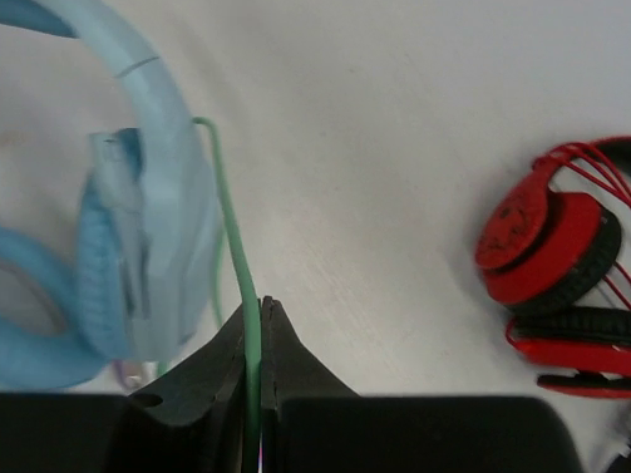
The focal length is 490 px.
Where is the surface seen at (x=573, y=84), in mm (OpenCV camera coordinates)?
(196, -115, 389)

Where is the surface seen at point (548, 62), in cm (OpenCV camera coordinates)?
(17.7, -13.2, 38.8)

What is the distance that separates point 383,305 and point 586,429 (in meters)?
0.18

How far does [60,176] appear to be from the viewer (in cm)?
33.3

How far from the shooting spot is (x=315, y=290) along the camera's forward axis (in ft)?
1.15

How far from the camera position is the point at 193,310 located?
0.24 m

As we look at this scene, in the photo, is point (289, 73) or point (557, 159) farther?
point (289, 73)

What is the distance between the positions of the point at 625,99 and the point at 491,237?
17.6cm

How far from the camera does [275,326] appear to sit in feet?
0.38

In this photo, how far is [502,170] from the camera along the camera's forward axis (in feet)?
1.24

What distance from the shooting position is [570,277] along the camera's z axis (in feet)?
0.95

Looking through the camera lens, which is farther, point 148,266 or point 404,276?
point 404,276

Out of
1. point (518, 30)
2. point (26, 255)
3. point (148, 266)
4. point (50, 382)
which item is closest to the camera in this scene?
point (148, 266)

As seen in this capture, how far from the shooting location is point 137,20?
0.35m

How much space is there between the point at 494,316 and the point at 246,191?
0.20 metres

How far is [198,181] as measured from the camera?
20.9 centimetres

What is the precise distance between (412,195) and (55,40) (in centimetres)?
27.8
